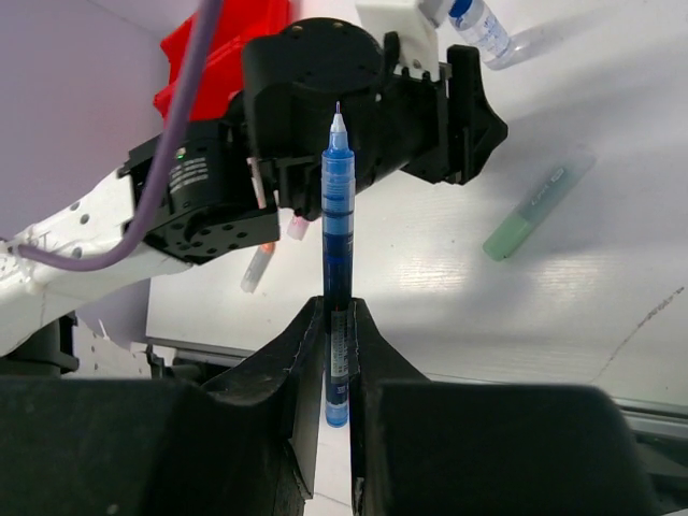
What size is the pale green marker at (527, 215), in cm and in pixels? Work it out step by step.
True size: about 12.1 cm
Edges: (490, 256), (587, 150)
Size in the image = sqrt((587 - 490)^2 + (256 - 150)^2) = 144 px
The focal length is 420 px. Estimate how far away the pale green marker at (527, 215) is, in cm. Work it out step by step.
Depth = focal length * true size / size in the image = 420 * 12.1 / 144 = 35.3 cm
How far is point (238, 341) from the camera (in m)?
0.653
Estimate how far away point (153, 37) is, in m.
0.973
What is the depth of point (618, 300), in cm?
33.2
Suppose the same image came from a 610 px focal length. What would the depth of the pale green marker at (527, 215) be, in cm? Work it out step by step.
Depth = focal length * true size / size in the image = 610 * 12.1 / 144 = 51.3 cm
